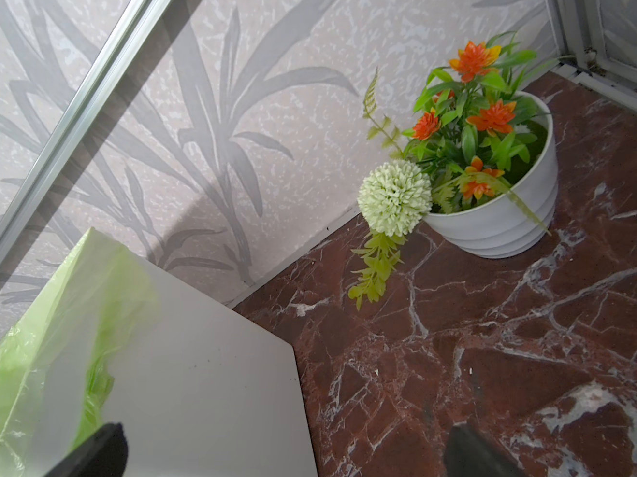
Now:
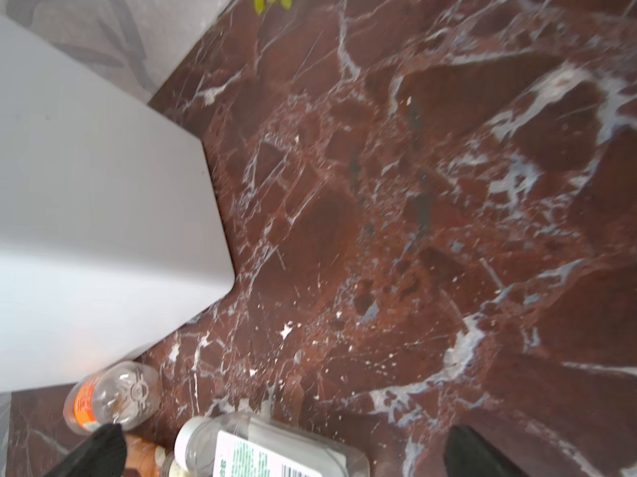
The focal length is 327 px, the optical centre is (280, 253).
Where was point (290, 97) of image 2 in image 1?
[370, 333]
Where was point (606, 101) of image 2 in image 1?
[633, 426]
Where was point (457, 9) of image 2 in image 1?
[503, 310]
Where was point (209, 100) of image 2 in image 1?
[300, 313]
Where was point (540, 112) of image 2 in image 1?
[580, 417]
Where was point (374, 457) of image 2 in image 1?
out of view
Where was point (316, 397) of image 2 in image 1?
out of view
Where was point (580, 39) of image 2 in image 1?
[602, 366]
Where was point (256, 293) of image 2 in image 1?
out of view
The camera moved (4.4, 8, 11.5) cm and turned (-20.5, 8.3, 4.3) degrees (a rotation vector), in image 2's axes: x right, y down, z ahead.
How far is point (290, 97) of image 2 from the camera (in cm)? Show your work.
Same point in image 1: (370, 333)
Lens distortion: small, but non-square pixels can throw off triangulation
Depth by eye ≈ 32.2 cm
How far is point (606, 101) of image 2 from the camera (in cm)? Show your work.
Same point in image 1: (633, 426)
Lens distortion: small, but non-square pixels can throw off triangulation
Depth by eye ≈ 17.6 cm
